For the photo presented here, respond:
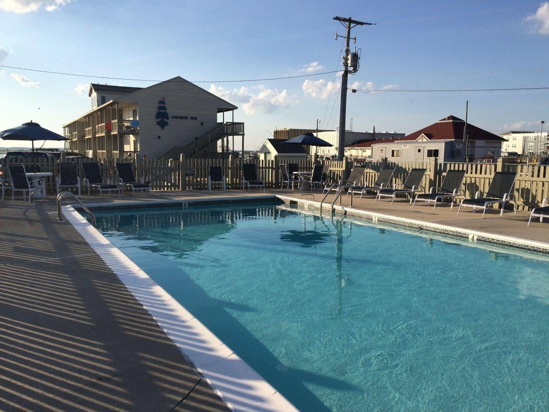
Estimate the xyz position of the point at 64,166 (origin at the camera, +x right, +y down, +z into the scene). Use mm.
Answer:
(-6591, -1223, 13086)

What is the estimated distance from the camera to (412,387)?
3160 mm

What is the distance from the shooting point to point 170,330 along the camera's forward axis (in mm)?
3150

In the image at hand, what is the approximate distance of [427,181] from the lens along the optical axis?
12602 millimetres

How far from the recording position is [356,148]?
183ft

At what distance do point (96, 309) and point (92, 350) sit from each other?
0.78 metres

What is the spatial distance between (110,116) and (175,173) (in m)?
21.8

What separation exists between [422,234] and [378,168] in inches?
267

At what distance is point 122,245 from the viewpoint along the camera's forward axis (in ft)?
25.0

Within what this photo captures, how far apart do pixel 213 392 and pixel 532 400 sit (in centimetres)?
229

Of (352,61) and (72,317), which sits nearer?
(72,317)

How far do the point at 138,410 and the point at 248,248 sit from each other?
208 inches

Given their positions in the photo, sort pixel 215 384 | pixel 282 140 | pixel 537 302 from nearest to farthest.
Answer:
pixel 215 384, pixel 537 302, pixel 282 140

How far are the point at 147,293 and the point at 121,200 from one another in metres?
8.50

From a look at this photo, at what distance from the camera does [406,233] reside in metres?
8.54

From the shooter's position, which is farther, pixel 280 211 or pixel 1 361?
pixel 280 211

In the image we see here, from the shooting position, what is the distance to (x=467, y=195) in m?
11.5

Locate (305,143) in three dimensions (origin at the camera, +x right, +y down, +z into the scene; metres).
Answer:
(1.18, -2.38, 15.78)

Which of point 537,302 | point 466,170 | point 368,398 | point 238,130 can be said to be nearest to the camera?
point 368,398

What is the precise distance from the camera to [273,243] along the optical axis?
7883 millimetres

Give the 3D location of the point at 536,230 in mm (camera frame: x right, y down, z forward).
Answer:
(4738, 447, 7543)

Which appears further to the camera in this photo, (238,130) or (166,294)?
(238,130)

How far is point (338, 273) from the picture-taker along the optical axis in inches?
237
